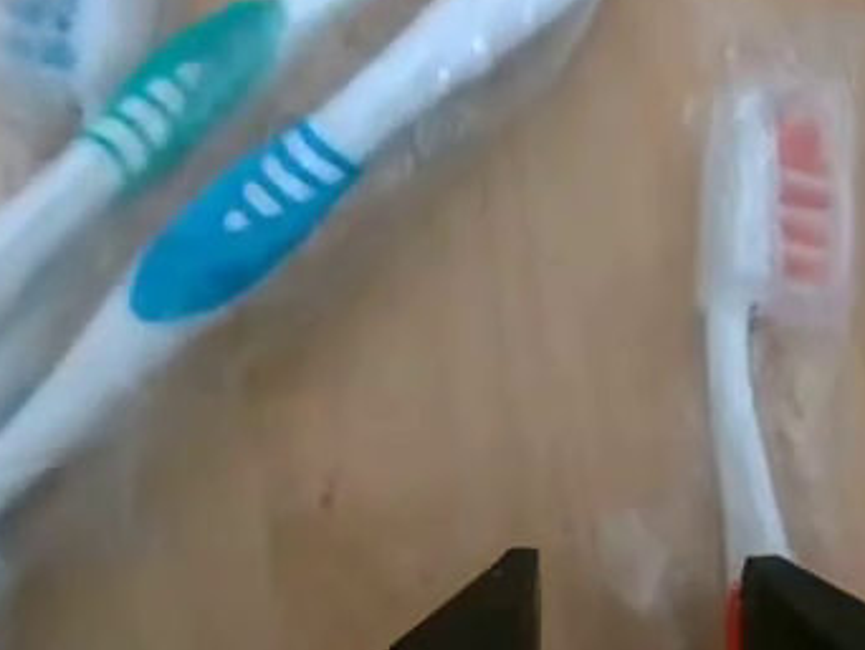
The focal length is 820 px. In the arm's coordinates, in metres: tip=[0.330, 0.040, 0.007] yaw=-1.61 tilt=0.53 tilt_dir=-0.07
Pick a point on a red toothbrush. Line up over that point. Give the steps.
Red toothbrush: pixel (739, 418)
Going straight down, the gripper lands at: (626, 582)
Error right in the picture ≈ 0.017 m
Error up in the picture ≈ 0.024 m
Picture right, in the arm's axes = (cos(yaw), sin(yaw)) = (cos(-1.61), sin(-1.61)) = (-0.039, -0.999)
Picture up, in the arm's axes = (-sin(yaw), cos(yaw)) = (0.999, -0.039)
Move = error right × picture right + error up × picture up = 0.017 × (-0.039, -0.999) + 0.024 × (0.999, -0.039) = (0.023, -0.018) m
Goal = tip + move = (0.330, 0.040) + (0.023, -0.018) = (0.353, 0.022) m
Distance to move = √(0.023² + (-0.018)²) = 0.029 m
Already lined up (within 0.02 m)? 0.029 ≥ 0.02, so no
